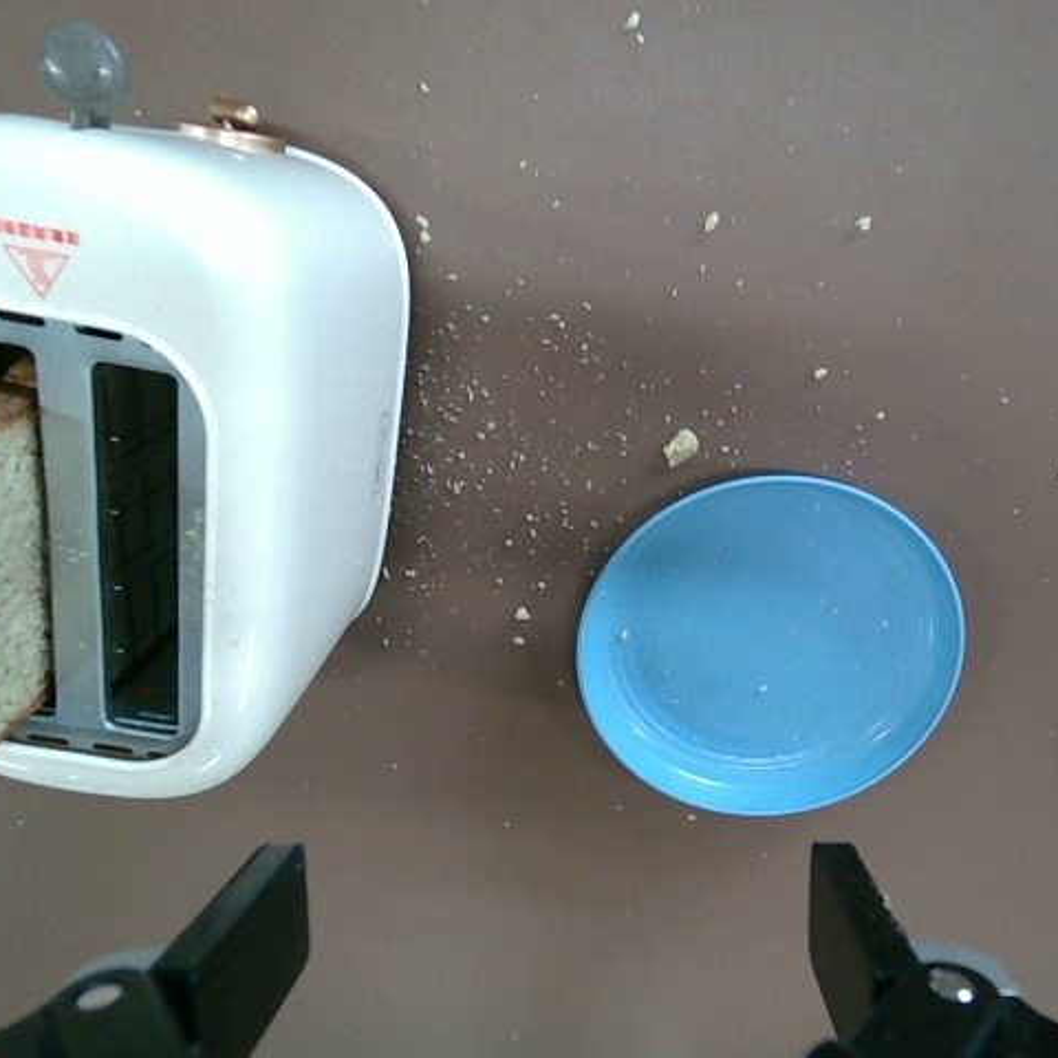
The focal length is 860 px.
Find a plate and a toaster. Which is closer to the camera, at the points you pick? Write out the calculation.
Plate: at (772, 633), depth ≈ 45.1 cm
Toaster: at (199, 281), depth ≈ 23.6 cm
Compare the depths: 23.6 < 45.1
Answer: toaster
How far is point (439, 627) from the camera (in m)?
0.456
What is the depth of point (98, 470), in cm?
26.2
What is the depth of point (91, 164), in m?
0.227
